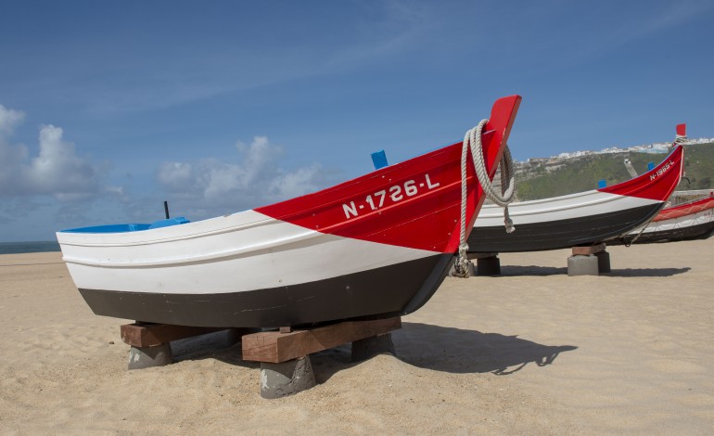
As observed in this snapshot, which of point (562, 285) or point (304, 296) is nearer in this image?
point (304, 296)

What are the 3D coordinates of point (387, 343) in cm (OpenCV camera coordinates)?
(24, 101, 424)

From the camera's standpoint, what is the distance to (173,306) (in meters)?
4.34

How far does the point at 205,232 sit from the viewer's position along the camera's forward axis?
3.78 meters

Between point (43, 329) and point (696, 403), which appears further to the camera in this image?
point (43, 329)

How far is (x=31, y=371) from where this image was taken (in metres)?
4.93

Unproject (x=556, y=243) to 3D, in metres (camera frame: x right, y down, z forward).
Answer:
(3.90, 0.50, 10.32)

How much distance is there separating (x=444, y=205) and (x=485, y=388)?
133cm

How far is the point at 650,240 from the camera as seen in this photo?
16719mm

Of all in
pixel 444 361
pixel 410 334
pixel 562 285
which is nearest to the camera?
pixel 444 361

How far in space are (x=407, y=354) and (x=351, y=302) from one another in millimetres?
1365

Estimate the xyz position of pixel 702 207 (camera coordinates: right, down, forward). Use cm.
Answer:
(1000, -31, 1530)

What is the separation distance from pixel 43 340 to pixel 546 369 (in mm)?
5528

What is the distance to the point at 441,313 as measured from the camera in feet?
23.1

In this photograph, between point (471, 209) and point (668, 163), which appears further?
point (668, 163)

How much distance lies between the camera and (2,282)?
46.6ft

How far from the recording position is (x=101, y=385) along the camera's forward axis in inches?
177

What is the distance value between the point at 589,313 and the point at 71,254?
588 cm

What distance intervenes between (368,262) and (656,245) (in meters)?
15.7

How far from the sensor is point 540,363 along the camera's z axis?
174 inches

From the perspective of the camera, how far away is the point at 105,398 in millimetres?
4105

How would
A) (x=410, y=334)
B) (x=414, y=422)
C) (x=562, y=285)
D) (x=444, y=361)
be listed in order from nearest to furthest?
(x=414, y=422) → (x=444, y=361) → (x=410, y=334) → (x=562, y=285)

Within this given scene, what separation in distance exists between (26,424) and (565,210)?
9.13 m
